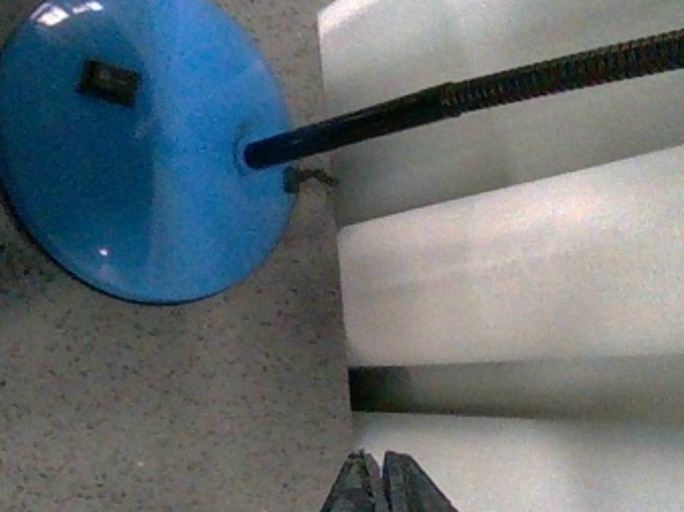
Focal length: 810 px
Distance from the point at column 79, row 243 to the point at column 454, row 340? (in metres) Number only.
0.163

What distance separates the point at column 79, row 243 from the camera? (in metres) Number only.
0.303

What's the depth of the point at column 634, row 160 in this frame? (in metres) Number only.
0.302

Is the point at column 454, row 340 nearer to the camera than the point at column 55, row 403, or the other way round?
point at column 55, row 403

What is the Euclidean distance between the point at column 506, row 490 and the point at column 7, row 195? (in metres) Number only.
0.227

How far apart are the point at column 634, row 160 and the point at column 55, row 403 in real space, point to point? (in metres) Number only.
0.234

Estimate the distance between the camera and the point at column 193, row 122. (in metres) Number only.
0.328

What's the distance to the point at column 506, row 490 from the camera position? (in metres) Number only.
0.325

